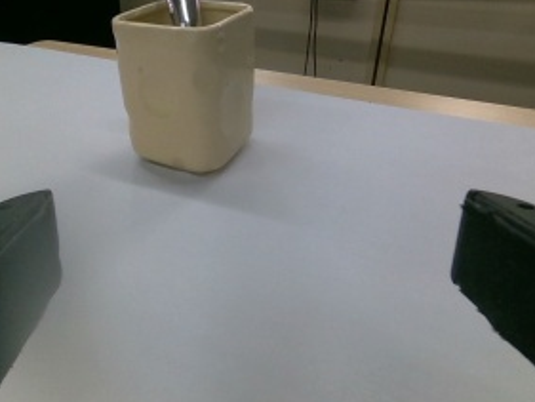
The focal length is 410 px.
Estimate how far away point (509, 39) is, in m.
1.214
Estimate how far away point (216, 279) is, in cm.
22.6
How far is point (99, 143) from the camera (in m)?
0.359
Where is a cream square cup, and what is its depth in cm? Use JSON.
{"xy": [185, 82], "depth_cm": 26.6}
